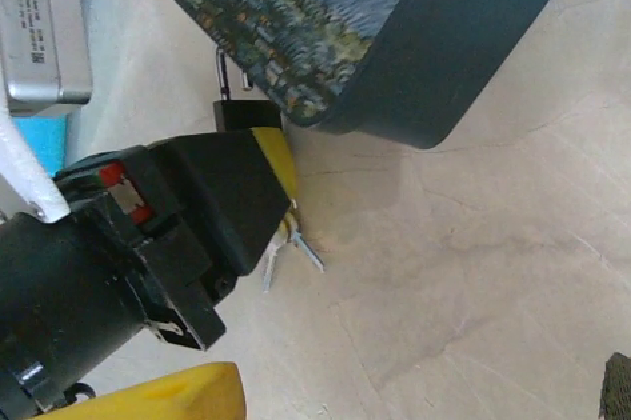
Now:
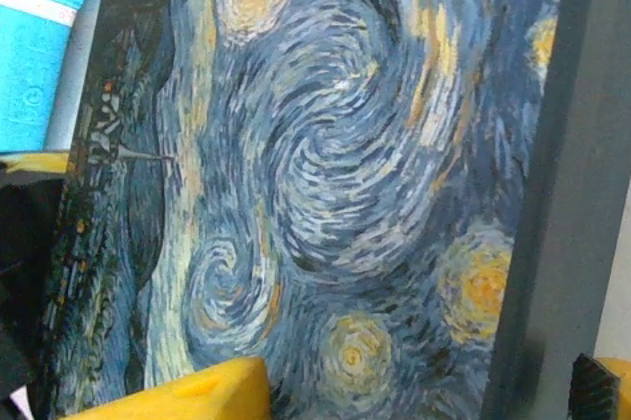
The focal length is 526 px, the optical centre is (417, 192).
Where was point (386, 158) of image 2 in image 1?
out of view
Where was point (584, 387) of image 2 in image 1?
on the gripper
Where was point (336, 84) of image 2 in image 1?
out of view
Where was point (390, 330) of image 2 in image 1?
out of view
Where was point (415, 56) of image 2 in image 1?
out of view
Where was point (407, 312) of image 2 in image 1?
out of view
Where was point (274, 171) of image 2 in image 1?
out of view
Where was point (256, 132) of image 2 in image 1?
out of view
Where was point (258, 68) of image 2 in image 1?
out of view
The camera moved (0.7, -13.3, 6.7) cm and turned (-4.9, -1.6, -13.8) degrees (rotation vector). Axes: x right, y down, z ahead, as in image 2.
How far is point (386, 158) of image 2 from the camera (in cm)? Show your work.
Same point in image 1: out of view, so can't triangulate
Depth ≈ 8.2 cm
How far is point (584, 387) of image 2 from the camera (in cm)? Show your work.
Same point in image 1: it moves with the camera, so can't triangulate
Depth ≈ 9.0 cm
